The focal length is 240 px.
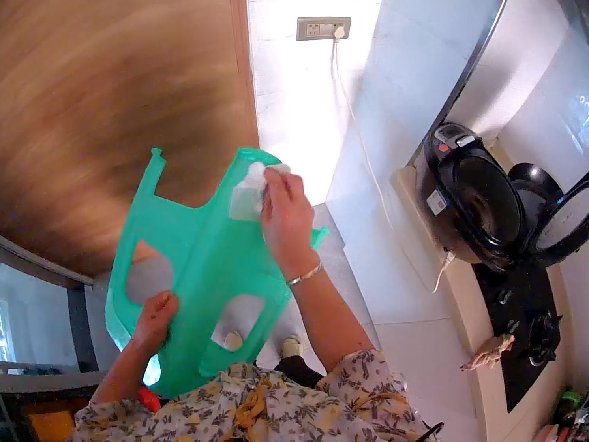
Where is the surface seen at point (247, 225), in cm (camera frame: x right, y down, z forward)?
(-6.8, 0.7, 34.7)

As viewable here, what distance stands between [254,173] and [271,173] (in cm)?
3.1

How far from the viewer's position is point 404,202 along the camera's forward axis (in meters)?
0.633

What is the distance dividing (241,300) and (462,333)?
0.933 meters

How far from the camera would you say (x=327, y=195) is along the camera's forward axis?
1422 millimetres

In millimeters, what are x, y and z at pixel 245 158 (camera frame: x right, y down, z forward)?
(-72, -91, 341)

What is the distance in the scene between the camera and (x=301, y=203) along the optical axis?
0.306 m

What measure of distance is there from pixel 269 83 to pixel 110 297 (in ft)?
2.322

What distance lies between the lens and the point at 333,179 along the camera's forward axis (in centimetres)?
125.8

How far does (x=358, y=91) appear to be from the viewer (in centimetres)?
71.4

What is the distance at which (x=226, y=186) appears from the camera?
1.158 feet

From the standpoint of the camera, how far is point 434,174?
0.450m

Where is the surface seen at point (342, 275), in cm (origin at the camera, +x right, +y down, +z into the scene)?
(27.6, 31.2, 134.1)

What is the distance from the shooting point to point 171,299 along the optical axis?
1.028 ft

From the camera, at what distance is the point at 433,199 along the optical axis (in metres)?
0.466
